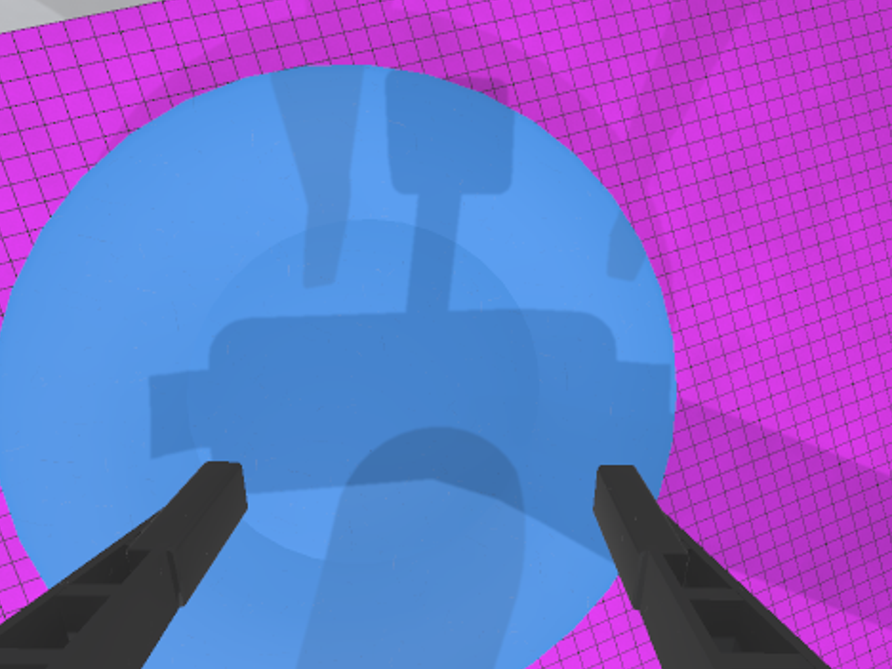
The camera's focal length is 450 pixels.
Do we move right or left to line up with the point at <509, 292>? right
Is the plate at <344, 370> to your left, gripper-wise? yes
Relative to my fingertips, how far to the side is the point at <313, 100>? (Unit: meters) left by 0.040 m
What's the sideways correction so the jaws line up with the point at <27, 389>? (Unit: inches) left by 5.1 in
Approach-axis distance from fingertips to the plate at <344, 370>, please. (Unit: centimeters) 5.5 cm
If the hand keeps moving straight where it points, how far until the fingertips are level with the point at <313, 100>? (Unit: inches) 2.5 in
